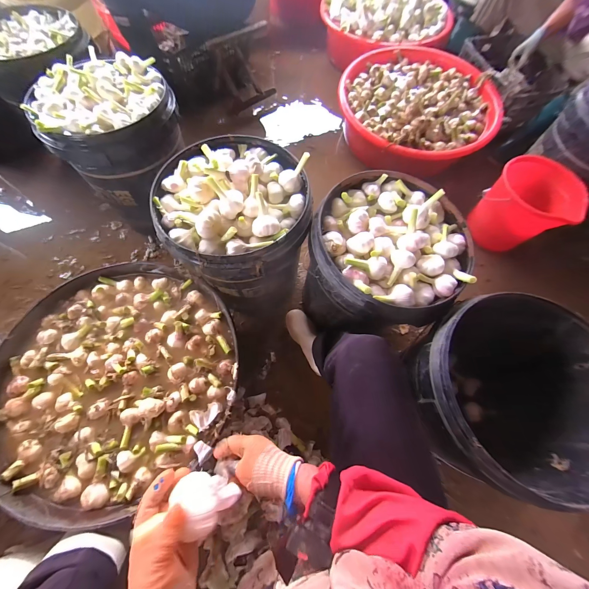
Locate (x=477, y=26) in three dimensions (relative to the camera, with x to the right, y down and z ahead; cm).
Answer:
(93.4, -137.1, 134.2)

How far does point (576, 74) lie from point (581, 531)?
1.71 metres

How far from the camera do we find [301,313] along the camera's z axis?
2.922 feet

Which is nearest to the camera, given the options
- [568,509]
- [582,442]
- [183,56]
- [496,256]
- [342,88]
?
[568,509]

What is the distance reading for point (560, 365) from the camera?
1.986 feet

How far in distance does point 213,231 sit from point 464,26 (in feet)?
6.17

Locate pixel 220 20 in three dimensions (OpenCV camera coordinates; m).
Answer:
(-0.360, -1.326, 1.270)

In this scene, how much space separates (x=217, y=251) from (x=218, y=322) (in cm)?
24.7

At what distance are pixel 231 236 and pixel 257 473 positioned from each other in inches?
16.70

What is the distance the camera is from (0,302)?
103.4 centimetres

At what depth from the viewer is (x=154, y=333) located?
0.71 metres

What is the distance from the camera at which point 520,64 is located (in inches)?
46.84

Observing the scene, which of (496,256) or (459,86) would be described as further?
(459,86)

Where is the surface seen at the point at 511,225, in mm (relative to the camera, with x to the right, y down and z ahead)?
(737, -235, 891)

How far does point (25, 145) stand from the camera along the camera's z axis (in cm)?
119.6

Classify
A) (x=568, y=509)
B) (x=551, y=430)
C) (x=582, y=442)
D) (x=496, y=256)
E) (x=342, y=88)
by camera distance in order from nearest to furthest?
1. (x=568, y=509)
2. (x=582, y=442)
3. (x=551, y=430)
4. (x=496, y=256)
5. (x=342, y=88)

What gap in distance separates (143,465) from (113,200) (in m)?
0.80

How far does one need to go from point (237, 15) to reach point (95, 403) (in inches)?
69.01

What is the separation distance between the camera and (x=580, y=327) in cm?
53.9

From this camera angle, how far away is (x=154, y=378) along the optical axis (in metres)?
0.68

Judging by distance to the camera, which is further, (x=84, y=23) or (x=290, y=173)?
(x=84, y=23)

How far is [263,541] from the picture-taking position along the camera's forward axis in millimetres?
669
